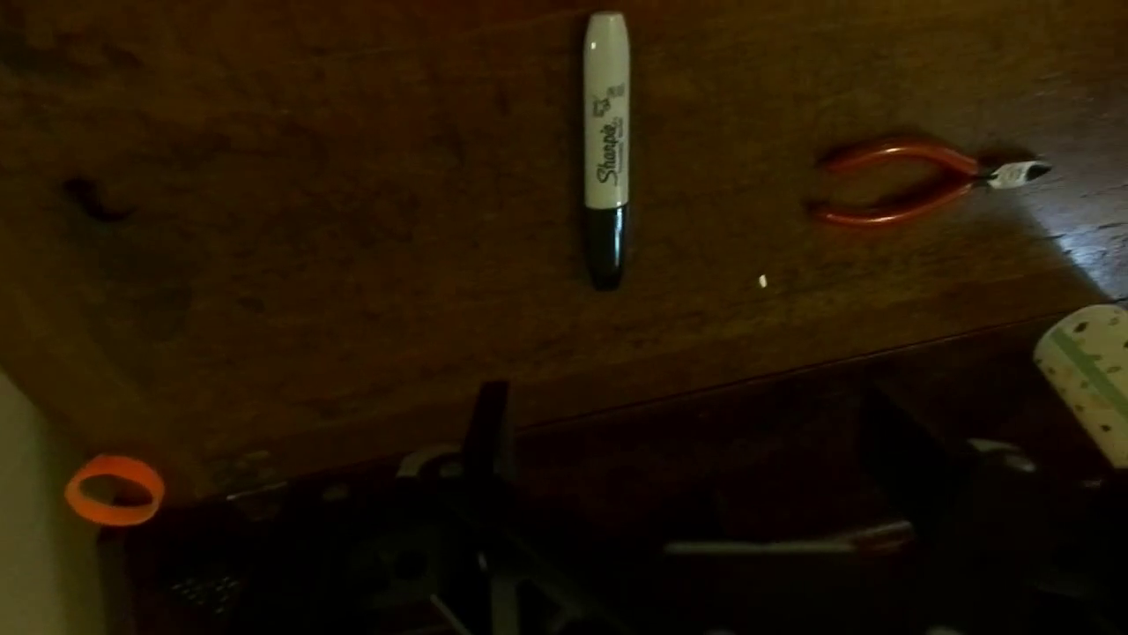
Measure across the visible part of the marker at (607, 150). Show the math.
True size ≈ 2.0 cm
Endpoints: (585, 150), (628, 150)
Apparent size = 628 − 585 = 43 px
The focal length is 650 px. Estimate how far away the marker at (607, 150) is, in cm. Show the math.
Depth = focal length × true size / apparent size = 650 × 2.0 / 43 = 30.2 cm
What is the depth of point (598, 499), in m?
0.472
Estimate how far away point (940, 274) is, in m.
0.388
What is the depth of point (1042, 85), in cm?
31.9
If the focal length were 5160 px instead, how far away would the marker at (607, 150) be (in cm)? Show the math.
Depth = focal length × true size / apparent size = 5160 × 2.0 / 43 = 240.0 cm
